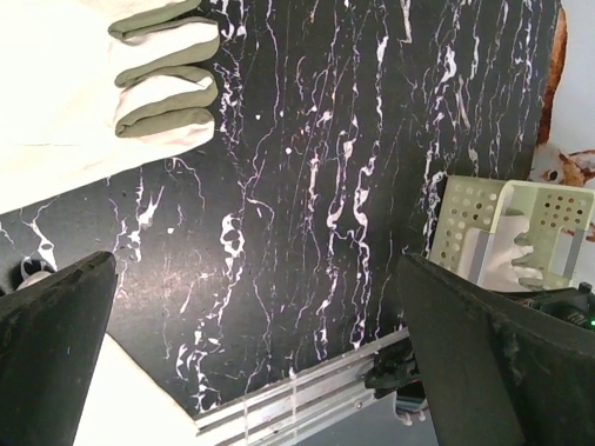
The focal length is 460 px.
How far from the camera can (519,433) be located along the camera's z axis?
0.085 meters

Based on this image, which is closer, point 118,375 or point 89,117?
point 89,117

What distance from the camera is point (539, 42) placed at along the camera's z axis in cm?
68.7

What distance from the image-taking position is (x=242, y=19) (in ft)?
1.224

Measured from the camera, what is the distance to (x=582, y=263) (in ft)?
2.624

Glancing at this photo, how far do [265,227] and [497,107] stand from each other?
1.347 ft

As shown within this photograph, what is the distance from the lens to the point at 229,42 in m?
0.371

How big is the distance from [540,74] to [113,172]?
65.8 centimetres

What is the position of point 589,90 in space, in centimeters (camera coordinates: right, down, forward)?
(46.1, -21.1, 75.6)

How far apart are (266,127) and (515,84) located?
1.437 feet

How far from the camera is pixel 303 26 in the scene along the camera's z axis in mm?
414

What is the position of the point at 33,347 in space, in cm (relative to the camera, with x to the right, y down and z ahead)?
(-5.6, 2.6, 9.3)

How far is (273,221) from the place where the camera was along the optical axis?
1.484 feet

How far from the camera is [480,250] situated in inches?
22.68

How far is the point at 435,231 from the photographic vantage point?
63.6 cm

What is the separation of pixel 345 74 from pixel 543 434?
42.4 centimetres

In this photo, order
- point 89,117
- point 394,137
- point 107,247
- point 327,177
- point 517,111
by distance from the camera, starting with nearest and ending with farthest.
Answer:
point 89,117
point 107,247
point 327,177
point 394,137
point 517,111

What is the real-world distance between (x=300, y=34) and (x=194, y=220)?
19.3 cm

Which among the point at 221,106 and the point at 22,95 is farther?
the point at 221,106

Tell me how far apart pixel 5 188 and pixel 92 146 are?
0.204ft

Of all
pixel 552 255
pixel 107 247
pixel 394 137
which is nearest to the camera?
pixel 107 247

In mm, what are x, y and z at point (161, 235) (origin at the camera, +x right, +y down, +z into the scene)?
(-113, 11, 377)

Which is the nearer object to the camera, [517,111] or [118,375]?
[118,375]
